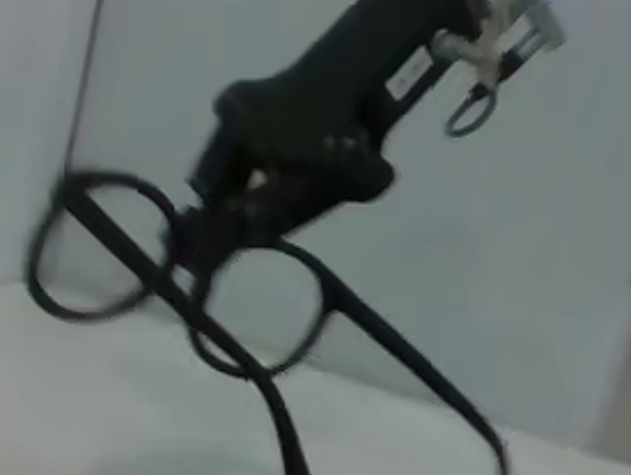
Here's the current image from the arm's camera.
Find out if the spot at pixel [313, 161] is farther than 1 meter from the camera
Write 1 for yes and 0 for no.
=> 0
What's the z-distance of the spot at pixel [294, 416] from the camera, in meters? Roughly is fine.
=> 0.79 meters
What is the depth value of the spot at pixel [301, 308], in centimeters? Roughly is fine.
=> 91 centimeters
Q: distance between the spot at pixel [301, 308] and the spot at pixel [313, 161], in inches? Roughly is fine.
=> 16 inches
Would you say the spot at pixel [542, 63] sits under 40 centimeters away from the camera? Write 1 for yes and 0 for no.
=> 0
